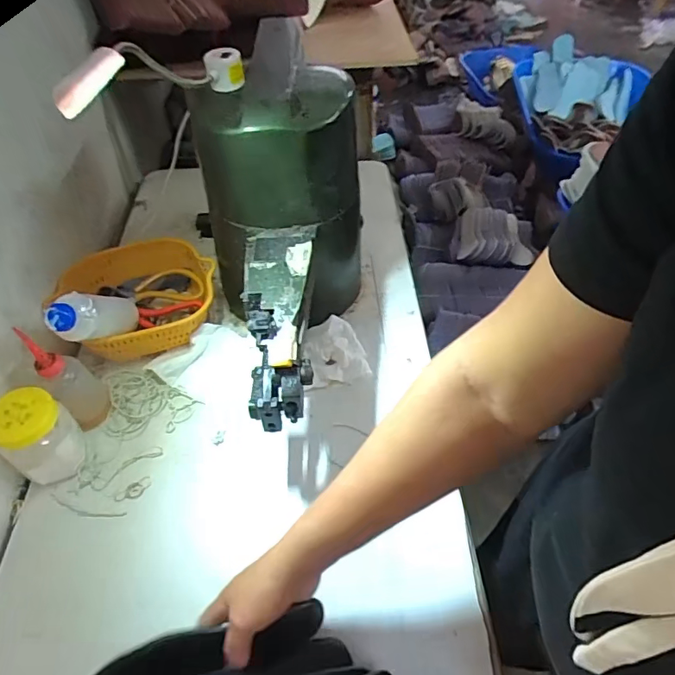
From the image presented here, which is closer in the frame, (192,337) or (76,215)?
(192,337)

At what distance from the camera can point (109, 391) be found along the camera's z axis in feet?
2.248

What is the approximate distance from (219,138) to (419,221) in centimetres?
126.3

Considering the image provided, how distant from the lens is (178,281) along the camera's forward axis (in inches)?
31.56

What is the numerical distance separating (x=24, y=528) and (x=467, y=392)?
51.1 centimetres

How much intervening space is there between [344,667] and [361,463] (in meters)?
0.204

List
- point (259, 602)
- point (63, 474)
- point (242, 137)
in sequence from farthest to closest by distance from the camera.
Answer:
point (63, 474) → point (242, 137) → point (259, 602)

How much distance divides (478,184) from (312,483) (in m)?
1.445

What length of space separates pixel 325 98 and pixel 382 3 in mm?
733

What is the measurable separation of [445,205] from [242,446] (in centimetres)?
130.9

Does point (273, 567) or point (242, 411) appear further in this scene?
point (242, 411)

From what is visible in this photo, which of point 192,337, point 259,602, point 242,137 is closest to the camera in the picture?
point 259,602

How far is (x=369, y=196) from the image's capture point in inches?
45.24

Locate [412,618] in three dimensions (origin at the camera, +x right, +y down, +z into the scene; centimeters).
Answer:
(7.6, 28.8, 50.0)

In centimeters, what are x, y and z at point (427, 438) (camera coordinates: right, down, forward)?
(6.7, 7.4, 36.1)

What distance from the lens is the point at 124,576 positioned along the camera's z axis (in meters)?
0.551

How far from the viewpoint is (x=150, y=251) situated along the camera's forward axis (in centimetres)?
78.1

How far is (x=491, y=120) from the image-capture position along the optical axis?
207.9 cm

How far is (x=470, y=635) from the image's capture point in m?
0.485

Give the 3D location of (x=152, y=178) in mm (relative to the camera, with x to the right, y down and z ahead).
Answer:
(-395, -340, 1043)

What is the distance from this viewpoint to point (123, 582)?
548mm

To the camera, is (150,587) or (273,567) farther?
(150,587)

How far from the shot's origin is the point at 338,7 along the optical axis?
41.71 inches
